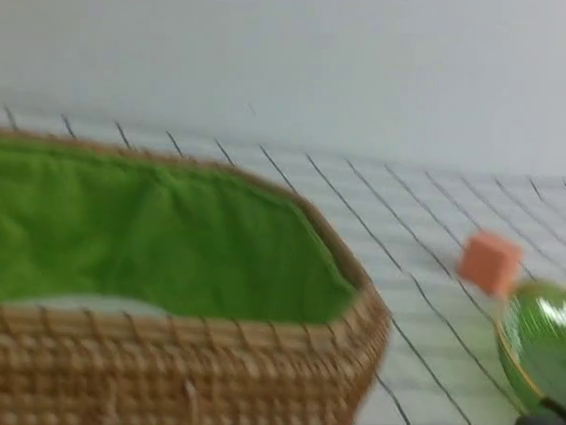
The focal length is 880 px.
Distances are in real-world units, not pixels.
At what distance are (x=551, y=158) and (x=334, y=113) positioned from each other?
11.99 inches

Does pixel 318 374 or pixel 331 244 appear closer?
pixel 318 374

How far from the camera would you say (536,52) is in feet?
3.215

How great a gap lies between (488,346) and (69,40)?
1.449 feet

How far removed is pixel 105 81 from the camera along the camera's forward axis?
813 mm

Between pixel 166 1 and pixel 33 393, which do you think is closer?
pixel 33 393

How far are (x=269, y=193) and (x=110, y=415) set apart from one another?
164 millimetres

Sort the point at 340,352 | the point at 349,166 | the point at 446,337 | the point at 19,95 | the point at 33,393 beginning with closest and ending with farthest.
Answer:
the point at 33,393 < the point at 340,352 < the point at 446,337 < the point at 19,95 < the point at 349,166

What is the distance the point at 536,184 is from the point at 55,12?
1.905ft

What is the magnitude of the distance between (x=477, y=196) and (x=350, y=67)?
0.192 m

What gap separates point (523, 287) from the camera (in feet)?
2.226

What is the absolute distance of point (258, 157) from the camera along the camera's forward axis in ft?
2.807

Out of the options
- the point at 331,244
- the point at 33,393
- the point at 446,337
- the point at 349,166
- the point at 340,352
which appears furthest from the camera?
the point at 349,166

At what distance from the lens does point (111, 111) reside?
2.723ft

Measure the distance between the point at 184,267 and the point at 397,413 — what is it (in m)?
0.169

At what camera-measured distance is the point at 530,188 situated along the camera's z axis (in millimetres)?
1021

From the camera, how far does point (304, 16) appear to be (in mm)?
855

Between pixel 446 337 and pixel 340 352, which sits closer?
pixel 340 352

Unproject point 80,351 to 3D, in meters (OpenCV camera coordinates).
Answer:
(-0.070, 0.048, 0.301)

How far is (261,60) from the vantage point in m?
0.861

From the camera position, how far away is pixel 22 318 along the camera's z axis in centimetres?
29.5

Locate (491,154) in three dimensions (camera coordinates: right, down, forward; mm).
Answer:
(239, -66, 1030)

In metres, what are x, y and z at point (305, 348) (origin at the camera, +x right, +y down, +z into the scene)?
(0.009, 0.052, 0.339)
